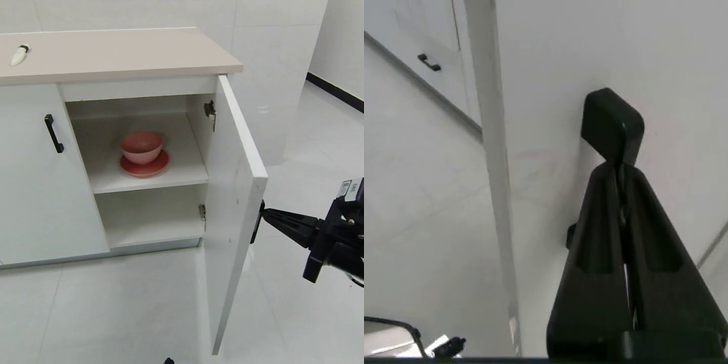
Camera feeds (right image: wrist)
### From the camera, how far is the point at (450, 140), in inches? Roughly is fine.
43

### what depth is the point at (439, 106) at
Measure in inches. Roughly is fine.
48

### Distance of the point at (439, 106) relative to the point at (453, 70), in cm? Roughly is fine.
18

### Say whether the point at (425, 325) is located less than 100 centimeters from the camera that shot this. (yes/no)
yes

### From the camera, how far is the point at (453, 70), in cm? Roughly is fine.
108

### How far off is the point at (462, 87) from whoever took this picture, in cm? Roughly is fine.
111

